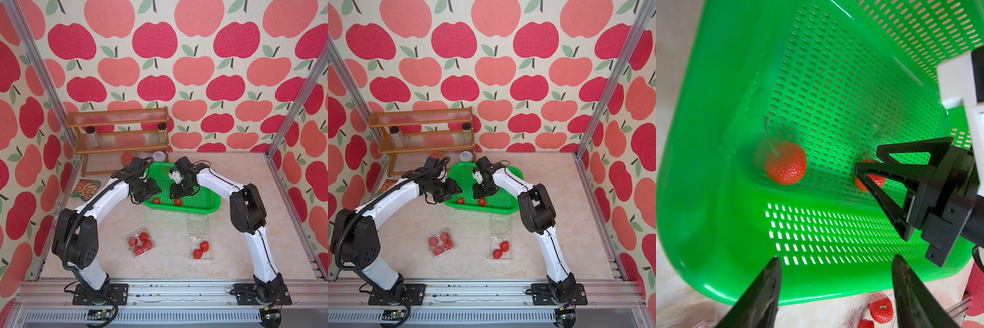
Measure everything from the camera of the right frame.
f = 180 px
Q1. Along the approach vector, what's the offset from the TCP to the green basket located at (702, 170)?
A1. 1.4 cm.

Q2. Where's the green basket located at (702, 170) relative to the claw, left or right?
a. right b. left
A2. b.

